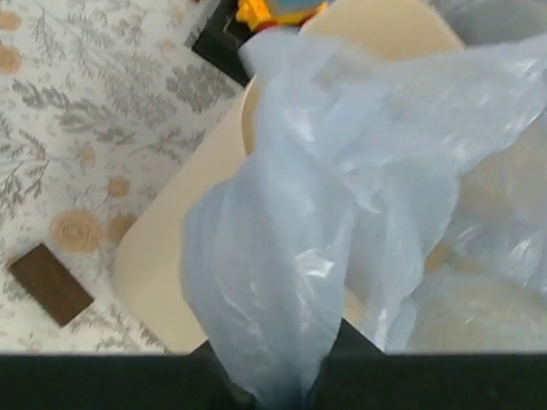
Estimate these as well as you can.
estimated 3D distance, the spot at pixel (109, 273) to the spot at pixel (124, 164) - 9.9 centimetres
the spot at pixel (155, 44) depth value - 55.9 centimetres
range to the spot at pixel (181, 96) - 55.4 centimetres
estimated 3D distance, the spot at pixel (75, 254) to the spot at pixel (155, 223) - 12.0 centimetres
